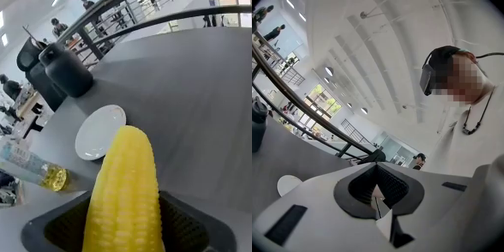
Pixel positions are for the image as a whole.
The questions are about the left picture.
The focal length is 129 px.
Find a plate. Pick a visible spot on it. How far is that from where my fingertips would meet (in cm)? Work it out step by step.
Where the fingertips would meet: at (120, 191), depth ≈ 10.7 cm
Plate: at (100, 131), depth ≈ 28.2 cm
Forward = object depth − fingertip depth = 28.2 − 10.7 = 17.5 cm
Right of the fingertips ≈ -5.4 cm
Down from the fingertips ≈ -5.0 cm
Distance = √(forward² + right² + down²) = √(17.5² + (-5.4)² + (-5.0)²) = 19.0 cm
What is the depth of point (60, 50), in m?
0.362
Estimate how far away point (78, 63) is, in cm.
40.7
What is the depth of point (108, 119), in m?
0.286
